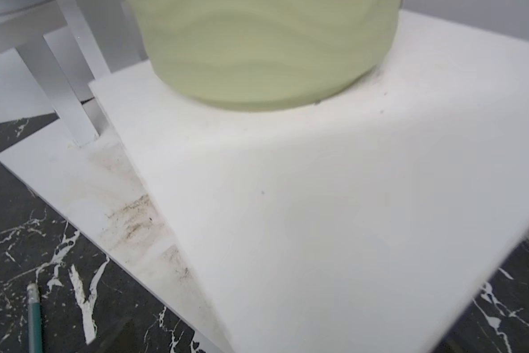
* **forward reach from fingertips to the teal pencil @ x=34, y=309:** 9.4 centimetres
* **the teal pencil @ x=34, y=309 side-to-side offset relative to the gripper:** left 18.8 centimetres
